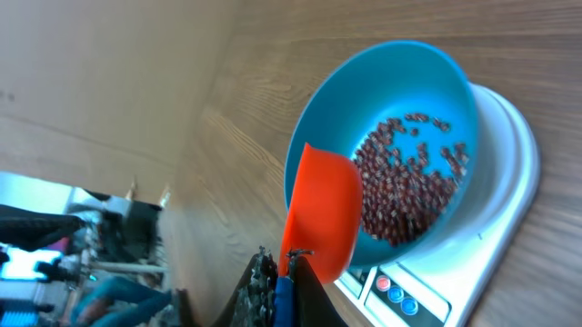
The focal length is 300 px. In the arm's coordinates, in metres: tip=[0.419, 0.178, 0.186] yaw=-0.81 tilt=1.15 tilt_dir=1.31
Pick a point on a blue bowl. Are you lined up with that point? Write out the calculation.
Blue bowl: at (401, 78)
Going straight down, the gripper lands at: (496, 292)
Gap right in the image ≈ -0.005 m
Gap up in the image ≈ 0.161 m
Image right, in the arm's axes = (cos(yaw), sin(yaw)) = (cos(-0.81), sin(-0.81)) = (0.689, -0.724)
Image up, in the arm's axes = (-sin(yaw), cos(yaw)) = (0.724, 0.689)
Move = gap right * image right + gap up * image up = -0.005 * (0.689, -0.724) + 0.161 * (0.724, 0.689) = (0.113, 0.115) m
Target = tip + move = (0.419, 0.178) + (0.113, 0.115) = (0.532, 0.293) m
Distance to move = sqrt(0.113^2 + 0.115^2) = 0.161 m
Lined up (within 0.02 m)? 0.161 >= 0.02, so no
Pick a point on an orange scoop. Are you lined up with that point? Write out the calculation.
Orange scoop: at (322, 225)
Going straight down, the gripper lands at: (496, 292)
Gap right in the image ≈ -0.004 m
Gap up in the image ≈ 0.019 m
Image right, in the arm's axes = (cos(yaw), sin(yaw)) = (cos(-0.81), sin(-0.81)) = (0.689, -0.724)
Image up, in the arm's axes = (-sin(yaw), cos(yaw)) = (0.724, 0.689)
Move = gap right * image right + gap up * image up = -0.004 * (0.689, -0.724) + 0.019 * (0.724, 0.689) = (0.011, 0.016) m
Target = tip + move = (0.419, 0.178) + (0.011, 0.016) = (0.430, 0.194) m
Distance to move = sqrt(0.011^2 + 0.016^2) = 0.019 m
Lined up (within 0.02 m)? 0.019 < 0.02, so yes
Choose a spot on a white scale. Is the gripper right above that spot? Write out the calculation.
White scale: at (431, 284)
Going straight down, the gripper lands at: (496, 292)
Gap right in the image ≈ -0.037 m
Gap up in the image ≈ 0.006 m
Image right, in the arm's axes = (cos(yaw), sin(yaw)) = (cos(-0.81), sin(-0.81)) = (0.689, -0.724)
Image up, in the arm's axes = (-sin(yaw), cos(yaw)) = (0.724, 0.689)
Move = gap right * image right + gap up * image up = -0.037 * (0.689, -0.724) + 0.006 * (0.724, 0.689) = (-0.021, 0.031) m
Target = tip + move = (0.419, 0.178) + (-0.021, 0.031) = (0.398, 0.209) m
Distance to move = sqrt((-0.021)^2 + 0.031^2) = 0.037 m
Lined up (within 0.02 m)? 0.037 >= 0.02, so no
